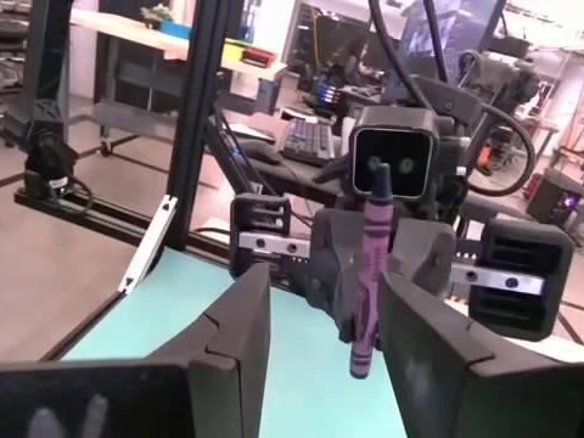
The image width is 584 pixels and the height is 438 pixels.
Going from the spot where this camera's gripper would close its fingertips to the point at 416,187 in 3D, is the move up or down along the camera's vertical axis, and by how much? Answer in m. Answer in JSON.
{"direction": "up", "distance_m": 0.036}

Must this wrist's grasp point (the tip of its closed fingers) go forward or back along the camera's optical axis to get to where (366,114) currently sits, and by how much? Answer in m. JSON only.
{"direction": "forward", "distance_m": 0.114}

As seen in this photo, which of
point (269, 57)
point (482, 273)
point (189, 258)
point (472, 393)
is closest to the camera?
point (472, 393)

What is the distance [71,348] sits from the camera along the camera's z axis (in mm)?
423

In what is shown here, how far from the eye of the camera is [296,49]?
4014 mm

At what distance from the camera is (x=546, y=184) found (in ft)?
14.225

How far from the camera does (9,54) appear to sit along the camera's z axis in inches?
120.94

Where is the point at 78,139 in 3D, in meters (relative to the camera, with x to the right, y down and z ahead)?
(-1.686, -0.629, 3.100)

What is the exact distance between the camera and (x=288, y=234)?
0.803 ft

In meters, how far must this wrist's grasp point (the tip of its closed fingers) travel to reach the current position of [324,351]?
0.444

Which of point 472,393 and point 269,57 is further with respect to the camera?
point 269,57

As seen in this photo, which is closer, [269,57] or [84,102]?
[269,57]

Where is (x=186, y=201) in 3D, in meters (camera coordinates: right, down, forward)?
(-0.157, -0.026, 0.591)

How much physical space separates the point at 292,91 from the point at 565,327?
3.087 meters

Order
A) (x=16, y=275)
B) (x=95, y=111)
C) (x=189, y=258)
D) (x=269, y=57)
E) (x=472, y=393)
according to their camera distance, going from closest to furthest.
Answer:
(x=472, y=393), (x=189, y=258), (x=16, y=275), (x=269, y=57), (x=95, y=111)

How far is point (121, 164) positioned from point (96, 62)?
2.411 feet

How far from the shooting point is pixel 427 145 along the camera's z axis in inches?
8.37

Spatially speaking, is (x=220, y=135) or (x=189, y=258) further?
(x=189, y=258)

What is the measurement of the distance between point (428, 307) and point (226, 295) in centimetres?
4.3

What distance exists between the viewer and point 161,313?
1.661 feet

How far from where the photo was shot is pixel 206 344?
6.4cm

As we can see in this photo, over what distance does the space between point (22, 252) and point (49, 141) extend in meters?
1.459

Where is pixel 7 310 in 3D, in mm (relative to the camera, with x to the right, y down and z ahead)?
(-1065, 345, 1462)

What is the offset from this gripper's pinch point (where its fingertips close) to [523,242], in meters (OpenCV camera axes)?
(0.115, -0.006, 0.104)

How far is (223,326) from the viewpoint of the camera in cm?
7.1

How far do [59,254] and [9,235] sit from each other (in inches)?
10.79

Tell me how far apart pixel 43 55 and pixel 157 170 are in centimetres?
252.0
